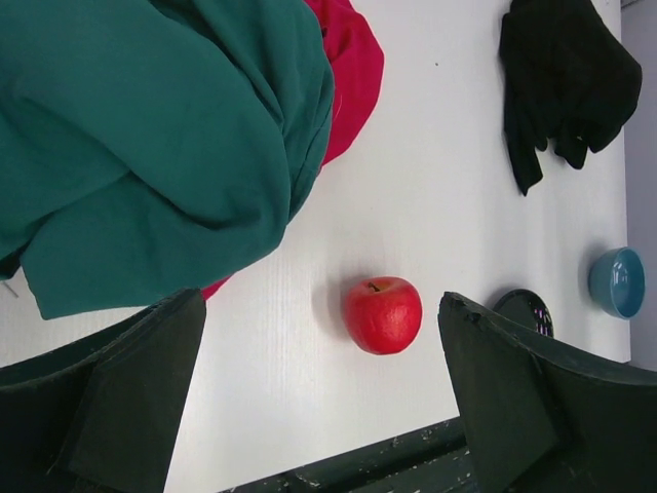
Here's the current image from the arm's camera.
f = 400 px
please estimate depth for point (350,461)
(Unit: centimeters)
In this image, the depth of point (350,461) is roughly 42.8 cm.
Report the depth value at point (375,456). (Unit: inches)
Point (375,456) has a depth from the camera of 17.5 in.
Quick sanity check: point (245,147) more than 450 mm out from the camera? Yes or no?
No
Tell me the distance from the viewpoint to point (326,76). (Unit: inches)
Along the camera's viewing axis, point (326,76) is 11.4 in out.
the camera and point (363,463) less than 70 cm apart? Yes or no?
Yes
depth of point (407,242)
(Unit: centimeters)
Along the camera's viewing axis, point (407,242) is 46.7 cm out.
